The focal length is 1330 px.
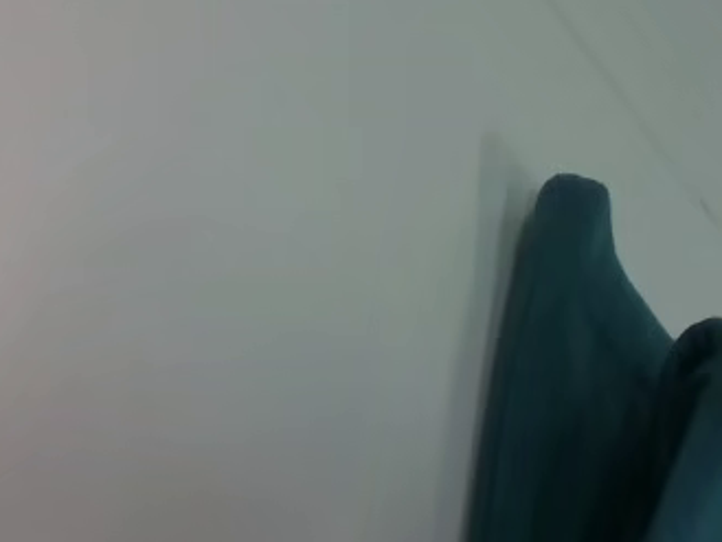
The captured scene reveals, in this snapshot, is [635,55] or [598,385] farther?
[635,55]

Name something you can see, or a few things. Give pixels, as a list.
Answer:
- shirt [692,540]

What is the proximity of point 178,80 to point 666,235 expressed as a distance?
16.0 centimetres

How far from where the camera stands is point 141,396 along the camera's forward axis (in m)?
0.18

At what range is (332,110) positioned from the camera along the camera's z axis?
239 mm

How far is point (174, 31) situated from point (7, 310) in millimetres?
62

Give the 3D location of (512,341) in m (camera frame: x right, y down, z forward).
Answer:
(0.029, 0.014, 0.255)

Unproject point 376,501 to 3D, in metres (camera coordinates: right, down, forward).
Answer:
(0.002, 0.036, 0.210)

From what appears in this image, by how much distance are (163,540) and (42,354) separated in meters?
0.03

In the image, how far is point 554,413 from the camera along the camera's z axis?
0.25m

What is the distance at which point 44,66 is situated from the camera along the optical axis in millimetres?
189

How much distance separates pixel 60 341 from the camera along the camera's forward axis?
6.86 inches

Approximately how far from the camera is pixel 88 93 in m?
0.19

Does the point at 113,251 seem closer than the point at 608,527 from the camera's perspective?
Yes

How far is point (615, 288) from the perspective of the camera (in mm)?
286

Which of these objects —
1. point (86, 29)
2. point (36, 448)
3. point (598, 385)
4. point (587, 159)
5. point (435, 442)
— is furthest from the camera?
point (587, 159)

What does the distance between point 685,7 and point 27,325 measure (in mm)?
282

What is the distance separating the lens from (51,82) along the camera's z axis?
18.9 cm
